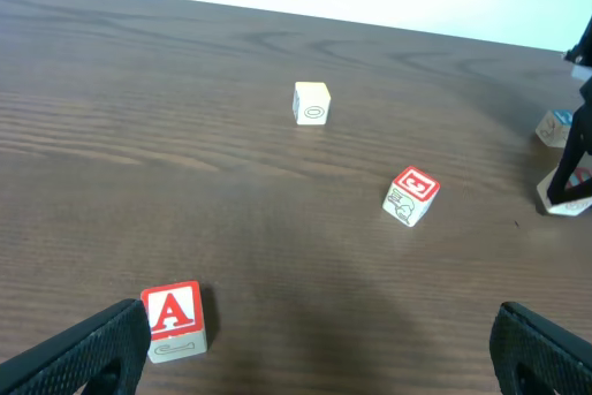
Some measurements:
the on-screen vertical direction for getting the red-faced block seen at (411, 196) to the yellowish block seen at (313, 101) is up
Relative to the red-faced block seen at (411, 196), the gripper is on the left.
In this photo, the way the red-faced block seen at (411, 196) must go, left or right, to reach the yellowish block seen at (313, 101) is left.
